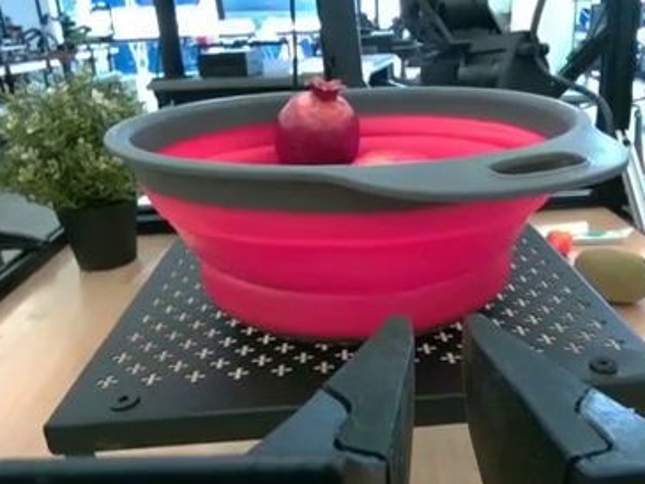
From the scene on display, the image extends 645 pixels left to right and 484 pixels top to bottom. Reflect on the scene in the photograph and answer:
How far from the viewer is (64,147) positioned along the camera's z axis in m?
0.601

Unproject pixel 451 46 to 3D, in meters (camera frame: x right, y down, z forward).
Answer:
(0.118, -0.178, 0.511)

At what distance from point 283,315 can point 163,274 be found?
4.82 inches

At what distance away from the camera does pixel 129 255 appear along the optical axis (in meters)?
0.716

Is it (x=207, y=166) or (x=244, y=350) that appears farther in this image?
(x=244, y=350)

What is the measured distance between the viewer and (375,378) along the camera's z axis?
78 millimetres

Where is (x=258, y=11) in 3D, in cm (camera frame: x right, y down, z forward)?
(-12.5, -46.4, 116.0)

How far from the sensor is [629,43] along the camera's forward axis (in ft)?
2.264

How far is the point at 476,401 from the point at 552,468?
29 mm

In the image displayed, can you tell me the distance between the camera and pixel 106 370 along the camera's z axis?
0.233 metres

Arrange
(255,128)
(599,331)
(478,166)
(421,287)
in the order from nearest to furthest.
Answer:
(478,166) < (421,287) < (599,331) < (255,128)

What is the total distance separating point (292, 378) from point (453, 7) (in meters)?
0.419

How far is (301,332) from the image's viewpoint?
22.1 cm

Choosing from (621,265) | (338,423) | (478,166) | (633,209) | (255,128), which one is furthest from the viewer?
(633,209)

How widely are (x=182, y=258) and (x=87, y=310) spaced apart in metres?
0.315

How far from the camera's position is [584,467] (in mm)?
54

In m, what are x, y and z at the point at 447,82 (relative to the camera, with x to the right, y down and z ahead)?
(0.121, -0.154, 0.539)

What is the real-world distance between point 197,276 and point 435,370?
0.151 meters

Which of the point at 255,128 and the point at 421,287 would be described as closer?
the point at 421,287

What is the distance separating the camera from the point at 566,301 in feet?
0.821

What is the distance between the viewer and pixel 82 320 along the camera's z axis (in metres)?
0.584

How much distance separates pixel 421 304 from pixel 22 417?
1.192 feet

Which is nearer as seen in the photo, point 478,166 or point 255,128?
point 478,166
